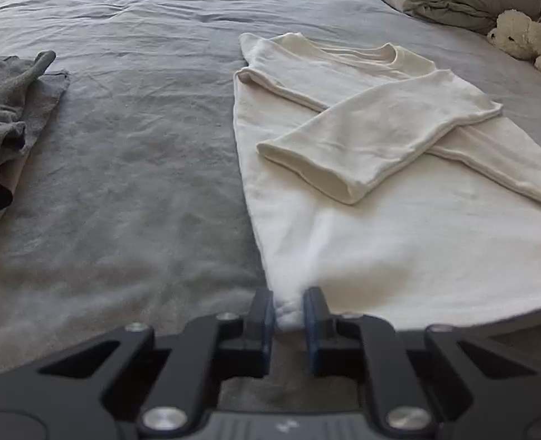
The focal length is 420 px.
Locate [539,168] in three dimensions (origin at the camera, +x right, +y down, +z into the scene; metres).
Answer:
(0.284, -0.051, 0.373)

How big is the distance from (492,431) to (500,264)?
23.3 centimetres

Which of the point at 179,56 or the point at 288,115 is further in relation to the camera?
the point at 179,56

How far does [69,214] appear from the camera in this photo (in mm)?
247

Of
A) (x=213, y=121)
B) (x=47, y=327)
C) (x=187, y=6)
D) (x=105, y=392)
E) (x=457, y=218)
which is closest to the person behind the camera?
(x=105, y=392)

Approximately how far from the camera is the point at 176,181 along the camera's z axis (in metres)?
0.288

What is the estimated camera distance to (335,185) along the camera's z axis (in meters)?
0.295

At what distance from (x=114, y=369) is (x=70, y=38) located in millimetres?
541

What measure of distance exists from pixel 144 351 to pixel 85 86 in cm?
37.0

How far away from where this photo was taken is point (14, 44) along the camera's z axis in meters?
0.448

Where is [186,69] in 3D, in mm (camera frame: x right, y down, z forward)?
(-93, -163, 429)

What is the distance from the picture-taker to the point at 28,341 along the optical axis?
174mm

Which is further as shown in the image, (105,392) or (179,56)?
(179,56)

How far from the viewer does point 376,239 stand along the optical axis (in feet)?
0.848

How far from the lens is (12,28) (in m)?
0.492

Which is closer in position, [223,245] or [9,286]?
[9,286]

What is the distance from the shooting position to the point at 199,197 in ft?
0.915

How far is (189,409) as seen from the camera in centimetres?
6.5

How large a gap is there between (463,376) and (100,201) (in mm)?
246

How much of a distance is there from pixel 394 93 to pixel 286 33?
0.783ft

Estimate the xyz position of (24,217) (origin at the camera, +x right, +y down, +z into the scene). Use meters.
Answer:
(-0.161, 0.000, 0.239)

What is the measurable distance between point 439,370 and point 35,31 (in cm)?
63.2

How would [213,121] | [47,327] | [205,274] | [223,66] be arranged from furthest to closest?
[223,66] > [213,121] > [205,274] > [47,327]
